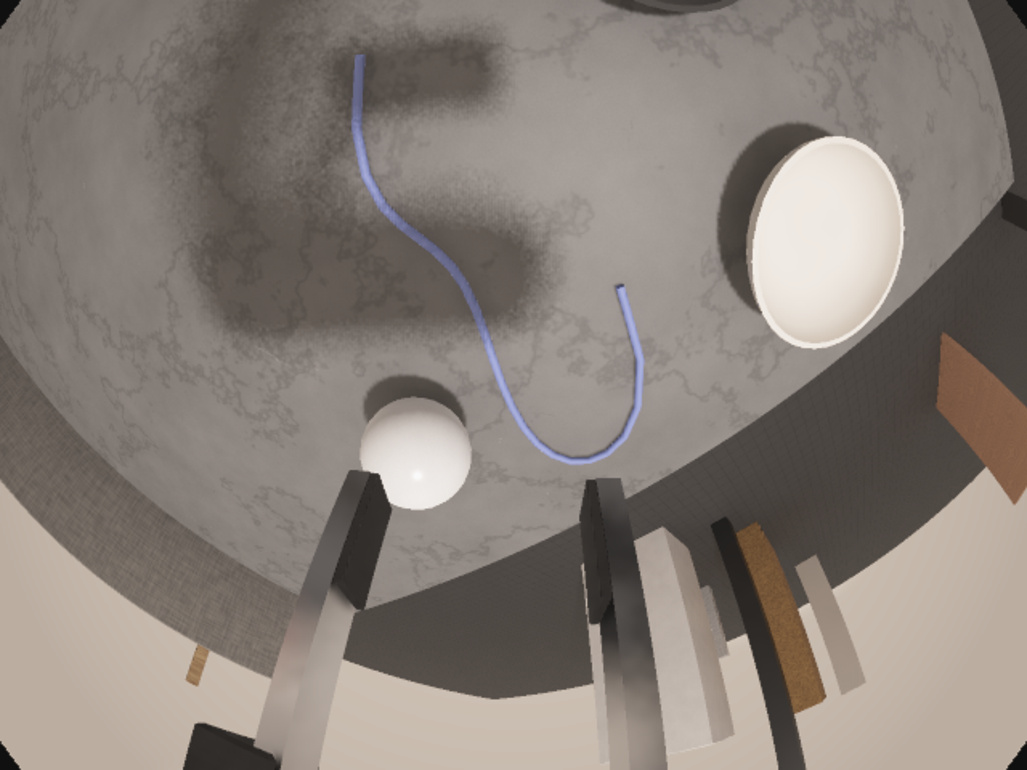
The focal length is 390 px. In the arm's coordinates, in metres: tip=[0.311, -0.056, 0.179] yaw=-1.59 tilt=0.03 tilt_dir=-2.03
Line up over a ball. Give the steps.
Ball: pixel (416, 451)
Where the gripper would land: (498, 309)
Offset right in the image ≈ -0.035 m
Offset up in the image ≈ -0.045 m
Image right, in the arm's axes = (cos(yaw), sin(yaw)) = (cos(-1.59), sin(-1.59)) = (-0.019, -1.000)
Image up, in the arm's axes = (-sin(yaw), cos(yaw)) = (1.000, -0.019)
Move = offset right × image right + offset up × image up = -0.035 × (-0.019, -1.000) + (-0.045) × (1.000, -0.019) = (-0.044, 0.036) m
Target = tip + move = (0.311, -0.056) + (-0.044, 0.036) = (0.267, -0.020) m
Distance to move = √((-0.044)² + 0.036²) = 0.057 m
Already lined up (within 0.02 m)? 0.057 ≥ 0.02, so no
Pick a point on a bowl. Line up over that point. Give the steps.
Bowl: pixel (824, 241)
Where the gripper would land: (498, 309)
Offset right in the image ≈ 0.165 m
Offset up in the image ≈ 0.048 m
Image right, in the arm's axes = (cos(yaw), sin(yaw)) = (cos(-1.59), sin(-1.59)) = (-0.019, -1.000)
Image up, in the arm's axes = (-sin(yaw), cos(yaw)) = (1.000, -0.019)
Move = offset right × image right + offset up × image up = 0.165 × (-0.019, -1.000) + 0.048 × (1.000, -0.019) = (0.045, -0.166) m
Target = tip + move = (0.311, -0.056) + (0.045, -0.166) = (0.356, -0.222) m
Distance to move = √(0.045² + (-0.166)²) = 0.172 m
Already lined up (within 0.02 m)? 0.172 ≥ 0.02, so no
